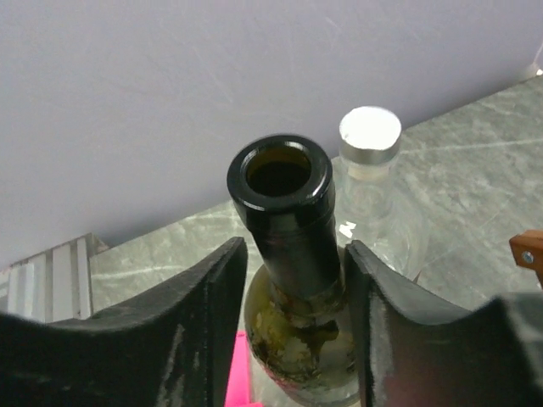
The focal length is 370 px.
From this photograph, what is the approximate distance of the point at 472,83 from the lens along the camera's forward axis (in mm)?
527

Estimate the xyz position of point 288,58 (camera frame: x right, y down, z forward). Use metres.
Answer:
(0.019, -0.156, 0.396)

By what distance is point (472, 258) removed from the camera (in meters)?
0.373

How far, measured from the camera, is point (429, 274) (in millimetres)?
372

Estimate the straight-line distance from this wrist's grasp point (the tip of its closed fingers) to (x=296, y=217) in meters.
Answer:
0.054

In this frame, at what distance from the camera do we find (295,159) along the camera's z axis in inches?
4.27

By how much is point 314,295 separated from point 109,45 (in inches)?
11.93

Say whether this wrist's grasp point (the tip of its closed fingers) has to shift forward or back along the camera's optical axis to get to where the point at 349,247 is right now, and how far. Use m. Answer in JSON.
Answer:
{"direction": "back", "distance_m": 0.021}

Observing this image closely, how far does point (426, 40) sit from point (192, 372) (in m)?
0.479

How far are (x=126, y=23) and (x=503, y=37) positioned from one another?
0.486 m

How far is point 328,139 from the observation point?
50.1 centimetres

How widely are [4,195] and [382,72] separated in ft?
1.461

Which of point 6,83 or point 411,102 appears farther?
point 411,102

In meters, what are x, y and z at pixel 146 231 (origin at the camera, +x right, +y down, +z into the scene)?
(-0.164, 0.038, 0.507)

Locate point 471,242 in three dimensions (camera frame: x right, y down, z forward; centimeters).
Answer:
(22.0, 4.3, 38.4)

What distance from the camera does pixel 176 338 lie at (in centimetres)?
7.7

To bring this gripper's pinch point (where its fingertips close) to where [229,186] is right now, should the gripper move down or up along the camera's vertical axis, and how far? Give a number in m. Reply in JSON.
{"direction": "up", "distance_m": 0.023}

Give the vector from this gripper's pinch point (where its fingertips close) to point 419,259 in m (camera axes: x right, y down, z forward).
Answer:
(0.100, 0.024, 0.114)

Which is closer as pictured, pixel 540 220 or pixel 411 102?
pixel 540 220

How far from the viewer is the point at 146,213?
1.602 ft

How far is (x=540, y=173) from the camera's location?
1.372ft

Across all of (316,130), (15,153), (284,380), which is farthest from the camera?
(316,130)

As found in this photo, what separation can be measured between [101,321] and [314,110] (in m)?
0.424

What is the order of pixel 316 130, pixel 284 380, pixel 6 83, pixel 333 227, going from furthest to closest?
1. pixel 316 130
2. pixel 6 83
3. pixel 284 380
4. pixel 333 227

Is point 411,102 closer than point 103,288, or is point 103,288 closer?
point 103,288

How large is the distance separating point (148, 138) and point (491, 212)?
39.3 cm

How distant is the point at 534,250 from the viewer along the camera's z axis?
201 millimetres
